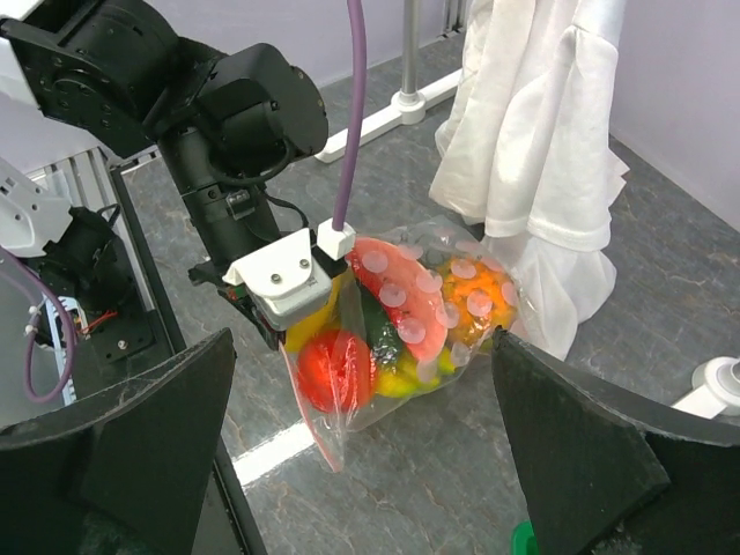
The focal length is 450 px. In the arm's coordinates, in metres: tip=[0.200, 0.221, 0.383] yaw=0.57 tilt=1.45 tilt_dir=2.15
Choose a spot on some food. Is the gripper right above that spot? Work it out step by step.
Food: at (335, 359)
Spot straight below the gripper: (384, 499)
Error right in the image ≈ -0.040 m
Error up in the image ≈ 0.104 m
Image right, in the arm's axes = (cos(yaw), sin(yaw)) = (cos(0.57), sin(0.57)) = (0.842, 0.540)
Image up, in the arm's axes = (-sin(yaw), cos(yaw)) = (-0.540, 0.842)
Move = error right · image right + error up · image up = -0.040 · (0.842, 0.540) + 0.104 · (-0.540, 0.842) = (-0.090, 0.066) m
Goal = tip + move = (0.200, 0.221) + (-0.090, 0.066) = (0.110, 0.287) m
Length of the move = √((-0.090)² + 0.066²) = 0.112 m
Lined up (within 0.02 m)? 0.112 ≥ 0.02, so no
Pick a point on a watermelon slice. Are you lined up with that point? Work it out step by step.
Watermelon slice: at (407, 289)
Spot straight below the gripper: (384, 499)
Error right in the image ≈ 0.029 m
Error up in the image ≈ 0.174 m
Image right, in the arm's axes = (cos(yaw), sin(yaw)) = (cos(0.57), sin(0.57)) = (0.842, 0.540)
Image up, in the arm's axes = (-sin(yaw), cos(yaw)) = (-0.540, 0.842)
Move = error right · image right + error up · image up = 0.029 · (0.842, 0.540) + 0.174 · (-0.540, 0.842) = (-0.070, 0.162) m
Goal = tip + move = (0.200, 0.221) + (-0.070, 0.162) = (0.130, 0.383) m
Length of the move = √((-0.070)² + 0.162²) = 0.176 m
Lined up (within 0.02 m)? 0.176 ≥ 0.02, so no
